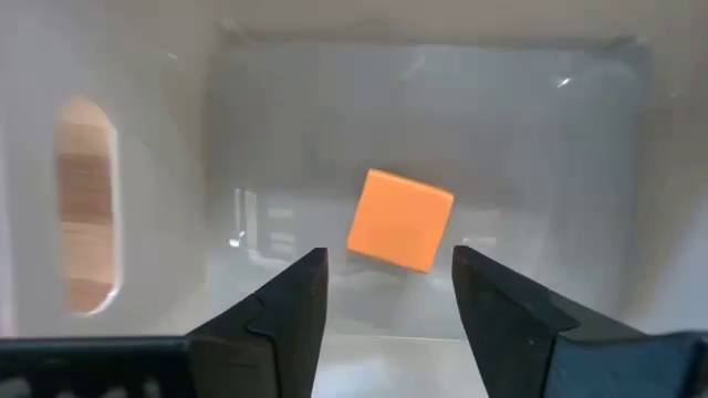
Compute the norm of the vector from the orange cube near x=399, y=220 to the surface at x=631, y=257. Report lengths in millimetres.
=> Estimated: 102 millimetres.
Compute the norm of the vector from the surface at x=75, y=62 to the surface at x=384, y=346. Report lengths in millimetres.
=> Estimated: 154 millimetres.
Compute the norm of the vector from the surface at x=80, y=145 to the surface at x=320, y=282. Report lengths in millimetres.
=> Estimated: 146 millimetres.
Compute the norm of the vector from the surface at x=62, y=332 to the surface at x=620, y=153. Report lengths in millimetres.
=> Estimated: 200 millimetres.
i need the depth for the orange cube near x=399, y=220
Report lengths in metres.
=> Looks like 0.128 metres.
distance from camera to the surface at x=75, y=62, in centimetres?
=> 8.9 centimetres.
